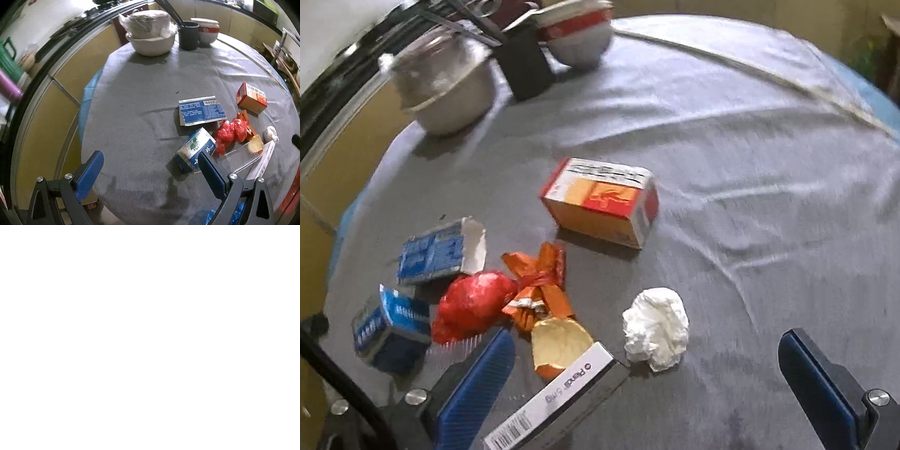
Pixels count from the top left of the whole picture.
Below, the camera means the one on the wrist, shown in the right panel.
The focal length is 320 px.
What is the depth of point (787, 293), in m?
0.220
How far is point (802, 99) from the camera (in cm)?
33.4
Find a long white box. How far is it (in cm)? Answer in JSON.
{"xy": [556, 401], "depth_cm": 16.1}
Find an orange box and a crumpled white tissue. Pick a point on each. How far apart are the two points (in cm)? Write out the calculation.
Orange box: at (601, 201), depth: about 23.3 cm
Crumpled white tissue: at (657, 329), depth: about 19.5 cm
Difference in the image plane: about 9.3 cm
Depth difference = 23.3 - 19.5 = 3.8 cm
Total distance = sqrt(difference in the image plane^2 + depth difference^2) = sqrt(9.3^2 + 3.8^2) = 10.0 cm
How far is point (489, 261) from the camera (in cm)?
27.8
